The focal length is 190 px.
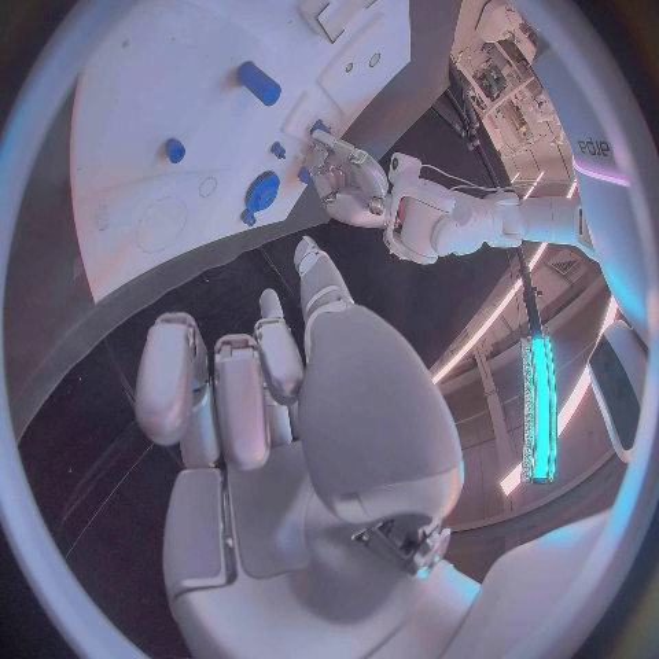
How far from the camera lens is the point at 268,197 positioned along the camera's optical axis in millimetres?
256

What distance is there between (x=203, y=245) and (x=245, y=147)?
137mm

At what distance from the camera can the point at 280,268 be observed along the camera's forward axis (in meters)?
1.039

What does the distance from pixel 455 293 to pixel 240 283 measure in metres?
1.306

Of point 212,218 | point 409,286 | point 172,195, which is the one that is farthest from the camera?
point 409,286

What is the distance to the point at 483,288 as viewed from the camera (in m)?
1.028

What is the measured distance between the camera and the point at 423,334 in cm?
115.6

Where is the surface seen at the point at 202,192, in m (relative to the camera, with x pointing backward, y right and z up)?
(-0.164, -0.138, 0.125)

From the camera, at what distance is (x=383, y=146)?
49.1 centimetres

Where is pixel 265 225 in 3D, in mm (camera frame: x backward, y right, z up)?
(-372, -126, 181)

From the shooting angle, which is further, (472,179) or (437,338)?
(437,338)

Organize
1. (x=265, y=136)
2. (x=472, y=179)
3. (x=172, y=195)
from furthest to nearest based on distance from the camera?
(x=472, y=179)
(x=265, y=136)
(x=172, y=195)

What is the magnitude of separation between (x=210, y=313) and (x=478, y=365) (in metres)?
3.085

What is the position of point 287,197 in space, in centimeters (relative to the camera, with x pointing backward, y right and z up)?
(-34.4, -7.4, 21.9)

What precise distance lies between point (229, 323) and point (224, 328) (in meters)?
0.036

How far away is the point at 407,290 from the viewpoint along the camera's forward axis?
108.9cm

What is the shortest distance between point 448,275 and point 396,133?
2.744 feet

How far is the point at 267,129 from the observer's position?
0.165 metres

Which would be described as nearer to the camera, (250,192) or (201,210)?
(201,210)

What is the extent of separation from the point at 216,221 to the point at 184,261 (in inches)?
2.71

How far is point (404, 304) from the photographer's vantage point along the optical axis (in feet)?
3.663

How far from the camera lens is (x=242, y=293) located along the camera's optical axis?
0.839 meters
